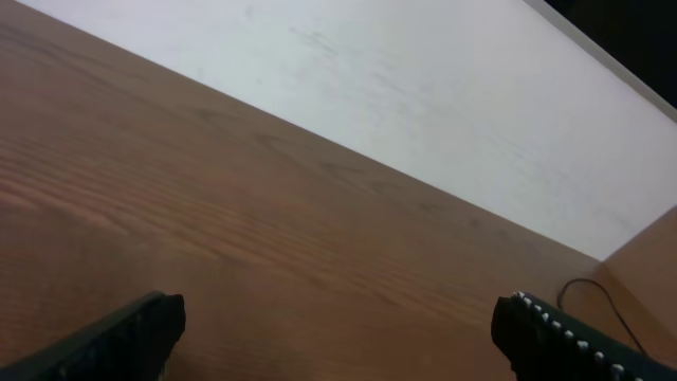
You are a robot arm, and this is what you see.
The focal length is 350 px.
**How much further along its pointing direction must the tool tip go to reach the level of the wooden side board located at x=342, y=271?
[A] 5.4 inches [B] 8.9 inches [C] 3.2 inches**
B

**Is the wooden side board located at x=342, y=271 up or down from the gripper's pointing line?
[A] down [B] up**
A

